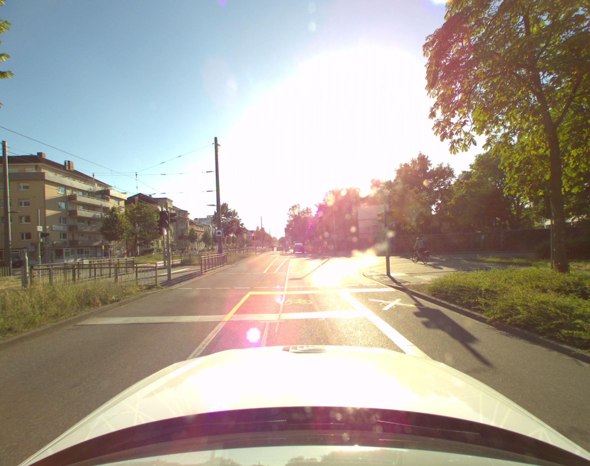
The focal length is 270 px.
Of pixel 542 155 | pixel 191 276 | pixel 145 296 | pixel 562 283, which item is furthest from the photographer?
pixel 191 276

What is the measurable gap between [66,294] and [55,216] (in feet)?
180

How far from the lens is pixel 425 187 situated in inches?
2060

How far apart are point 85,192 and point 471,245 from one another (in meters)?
68.3

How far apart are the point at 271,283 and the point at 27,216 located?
56095mm

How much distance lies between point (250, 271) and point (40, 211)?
5010 cm

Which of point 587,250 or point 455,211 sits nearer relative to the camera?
point 587,250

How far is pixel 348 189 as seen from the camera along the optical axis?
239ft

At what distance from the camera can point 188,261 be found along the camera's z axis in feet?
77.7

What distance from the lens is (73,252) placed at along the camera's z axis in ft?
170

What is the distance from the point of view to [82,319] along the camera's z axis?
5.73 meters

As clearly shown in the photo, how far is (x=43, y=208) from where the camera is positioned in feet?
151

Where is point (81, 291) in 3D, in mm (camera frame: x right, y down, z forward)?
(-5721, 1549, 7316)

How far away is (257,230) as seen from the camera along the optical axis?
6012 cm

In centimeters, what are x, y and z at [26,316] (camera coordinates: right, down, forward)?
(-555, 173, 566)

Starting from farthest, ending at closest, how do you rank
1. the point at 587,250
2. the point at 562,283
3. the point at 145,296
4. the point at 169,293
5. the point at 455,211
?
1. the point at 455,211
2. the point at 587,250
3. the point at 169,293
4. the point at 145,296
5. the point at 562,283

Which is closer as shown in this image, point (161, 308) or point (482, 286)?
point (482, 286)

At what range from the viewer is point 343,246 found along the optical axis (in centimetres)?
4913

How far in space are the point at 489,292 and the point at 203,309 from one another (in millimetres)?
6606

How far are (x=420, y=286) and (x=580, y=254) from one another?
14.4 metres

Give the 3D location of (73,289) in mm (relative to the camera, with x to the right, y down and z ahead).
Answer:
(-6053, 1530, 7475)

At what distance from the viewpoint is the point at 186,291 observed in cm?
920

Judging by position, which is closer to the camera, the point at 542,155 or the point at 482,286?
the point at 482,286
